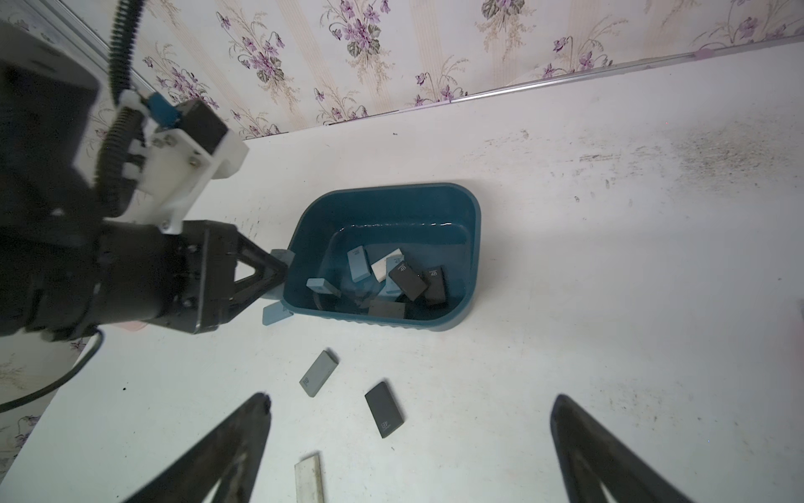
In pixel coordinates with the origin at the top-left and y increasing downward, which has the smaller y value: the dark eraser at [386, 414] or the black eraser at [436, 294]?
The black eraser.
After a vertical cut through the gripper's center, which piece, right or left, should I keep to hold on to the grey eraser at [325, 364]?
Left.
